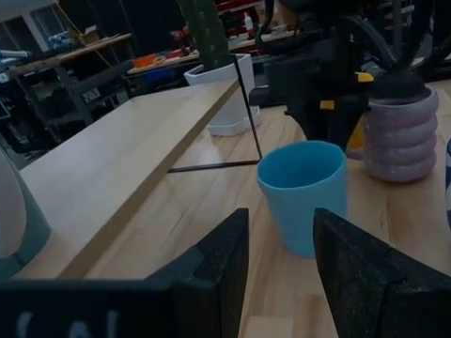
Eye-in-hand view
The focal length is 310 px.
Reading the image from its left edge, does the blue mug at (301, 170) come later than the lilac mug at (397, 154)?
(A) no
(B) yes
A

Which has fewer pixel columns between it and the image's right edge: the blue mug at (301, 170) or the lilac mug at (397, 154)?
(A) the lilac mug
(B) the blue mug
A

